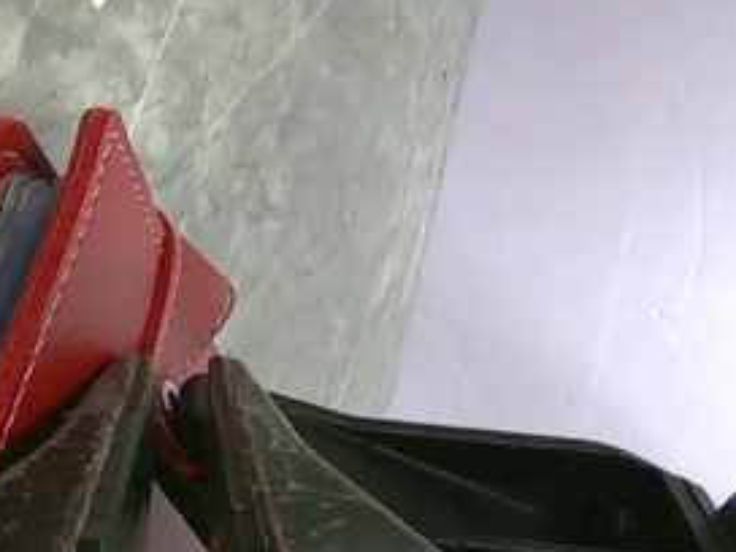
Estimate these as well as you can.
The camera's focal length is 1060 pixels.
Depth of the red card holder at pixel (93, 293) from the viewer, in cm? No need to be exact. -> Maybe 13cm.
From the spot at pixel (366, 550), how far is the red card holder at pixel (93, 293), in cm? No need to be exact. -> That's roughly 7cm.
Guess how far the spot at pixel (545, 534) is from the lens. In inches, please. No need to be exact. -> It's about 7in away.
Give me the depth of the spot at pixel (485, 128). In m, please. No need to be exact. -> It's 0.66m away.
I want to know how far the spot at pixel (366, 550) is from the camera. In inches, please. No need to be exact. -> It's 3in away.
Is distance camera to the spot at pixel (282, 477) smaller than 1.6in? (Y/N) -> N
